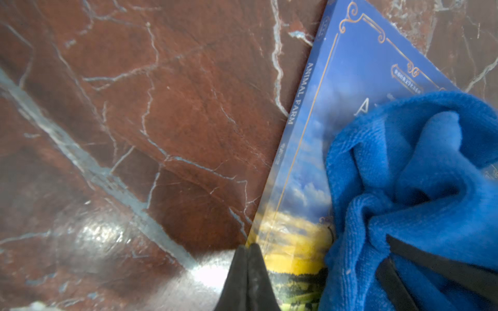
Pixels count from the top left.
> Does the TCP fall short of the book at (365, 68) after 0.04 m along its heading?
yes
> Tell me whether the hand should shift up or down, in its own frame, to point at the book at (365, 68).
up
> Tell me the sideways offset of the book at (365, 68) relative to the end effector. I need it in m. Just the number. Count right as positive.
0.074
